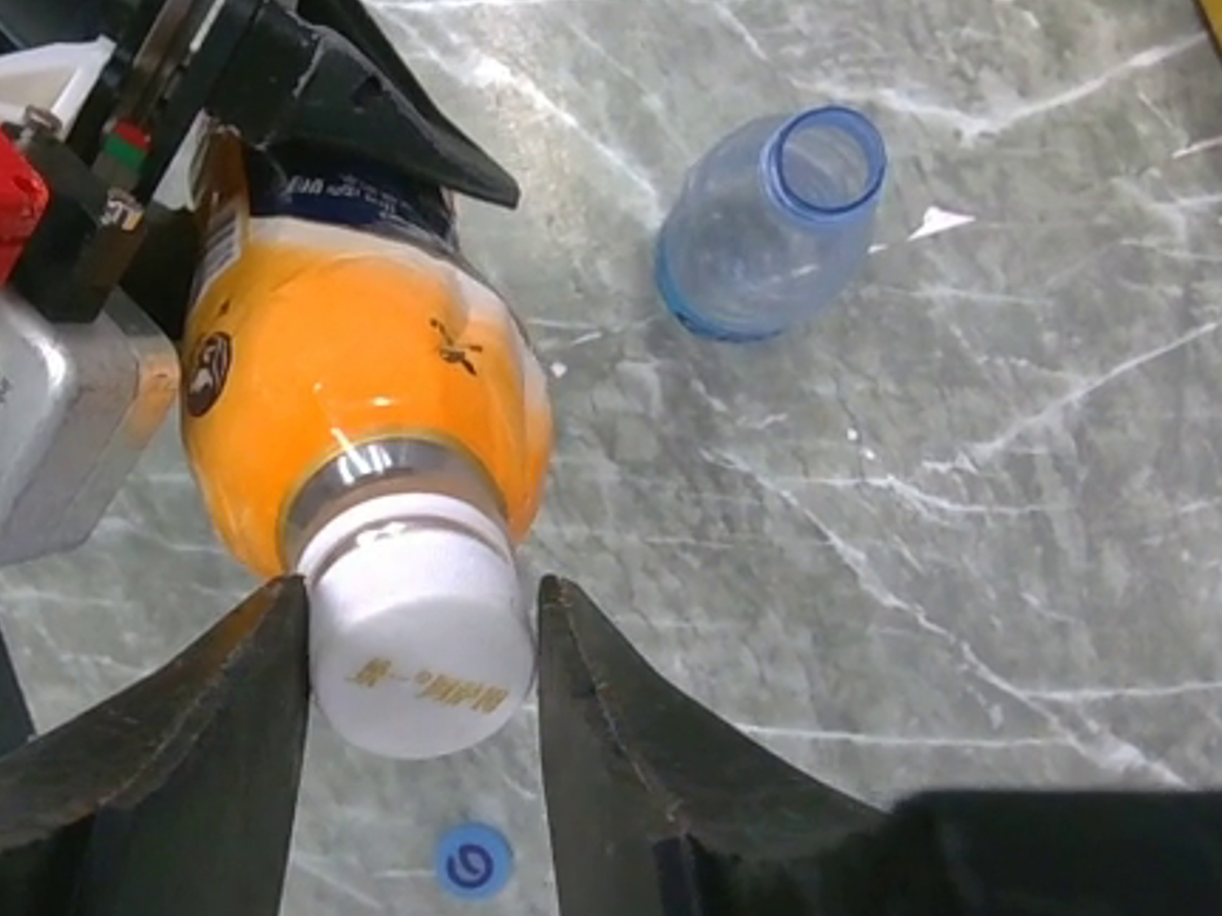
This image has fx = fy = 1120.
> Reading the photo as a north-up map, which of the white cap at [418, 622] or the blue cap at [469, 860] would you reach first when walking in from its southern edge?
the blue cap
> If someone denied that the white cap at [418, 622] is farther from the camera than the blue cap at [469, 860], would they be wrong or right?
right
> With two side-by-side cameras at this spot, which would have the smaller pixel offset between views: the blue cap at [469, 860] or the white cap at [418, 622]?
the blue cap
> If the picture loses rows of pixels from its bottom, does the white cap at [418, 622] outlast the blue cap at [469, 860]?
yes
